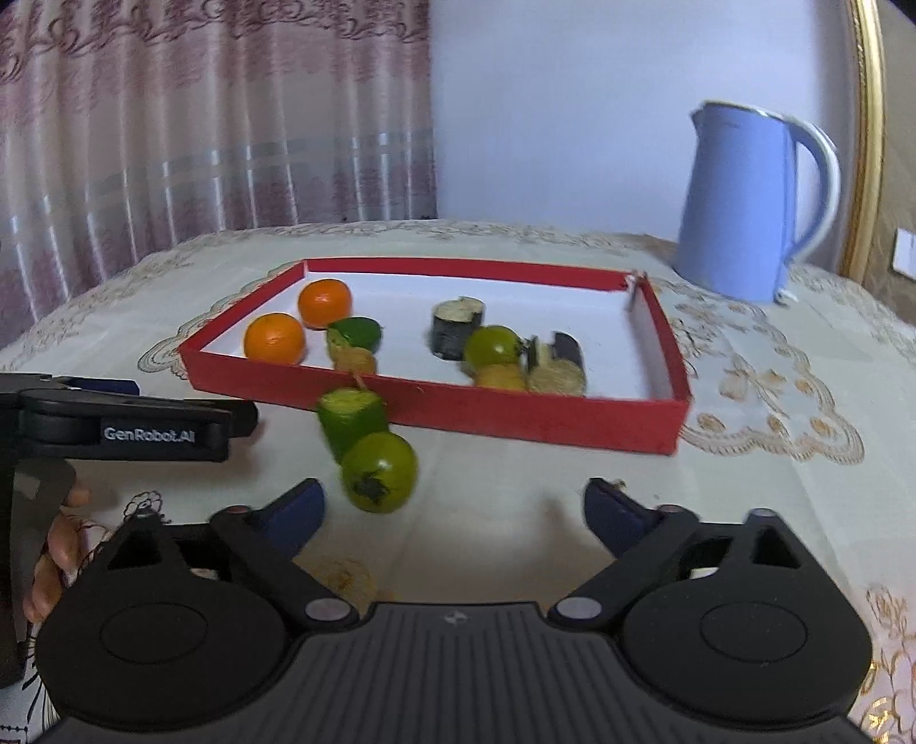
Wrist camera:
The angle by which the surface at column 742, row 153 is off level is 89 deg.
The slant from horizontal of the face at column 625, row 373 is 2 deg.
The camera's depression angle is 32 deg.
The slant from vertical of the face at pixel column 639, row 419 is 3 deg.
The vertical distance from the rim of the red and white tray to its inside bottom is 32 mm.
